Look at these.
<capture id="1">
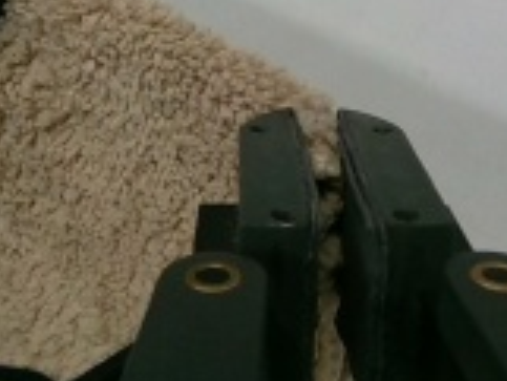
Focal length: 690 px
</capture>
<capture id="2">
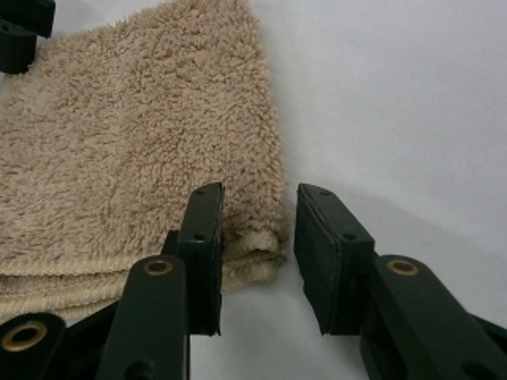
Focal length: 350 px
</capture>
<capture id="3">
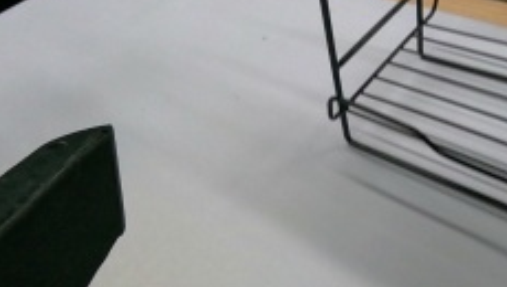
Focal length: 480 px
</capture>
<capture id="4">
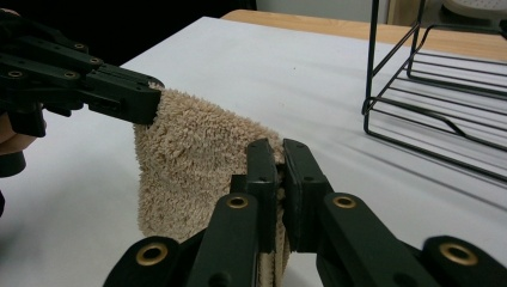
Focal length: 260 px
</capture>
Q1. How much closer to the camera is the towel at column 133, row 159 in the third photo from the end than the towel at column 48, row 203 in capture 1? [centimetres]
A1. 3.2 centimetres.

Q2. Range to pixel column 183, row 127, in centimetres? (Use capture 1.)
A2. 13.3 centimetres.

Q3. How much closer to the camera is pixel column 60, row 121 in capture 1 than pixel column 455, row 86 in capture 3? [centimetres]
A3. 18.3 centimetres.

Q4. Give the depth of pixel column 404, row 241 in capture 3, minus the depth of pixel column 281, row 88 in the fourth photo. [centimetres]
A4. -8.1 centimetres.

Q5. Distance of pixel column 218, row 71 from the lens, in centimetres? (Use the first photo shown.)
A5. 12.7 centimetres.

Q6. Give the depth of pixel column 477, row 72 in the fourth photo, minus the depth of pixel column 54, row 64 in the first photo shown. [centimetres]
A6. 13.5 centimetres.

